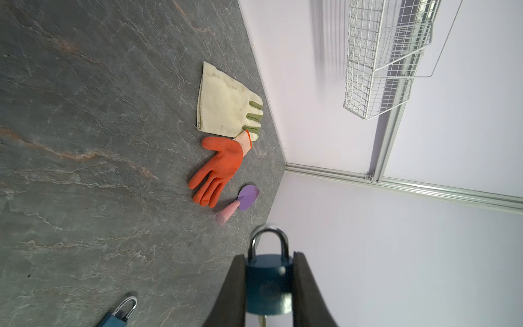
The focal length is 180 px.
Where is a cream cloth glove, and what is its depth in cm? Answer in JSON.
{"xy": [229, 112], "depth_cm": 44.7}
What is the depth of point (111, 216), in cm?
25.6
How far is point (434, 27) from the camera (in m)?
0.365
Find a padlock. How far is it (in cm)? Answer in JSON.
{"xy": [267, 268], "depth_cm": 8.4}
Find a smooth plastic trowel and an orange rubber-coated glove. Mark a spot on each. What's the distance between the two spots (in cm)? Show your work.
Smooth plastic trowel: pixel (248, 195), depth ~ 57.0 cm
Orange rubber-coated glove: pixel (224, 164), depth ~ 43.0 cm
Offset across the image ~ 10.3 cm
Depth offset = 57.0 - 43.0 = 14.0 cm
Total distance = sqrt(offset across the image**2 + depth offset**2) = sqrt(10.3**2 + 14.0**2) = 17.4 cm
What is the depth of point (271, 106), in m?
0.679
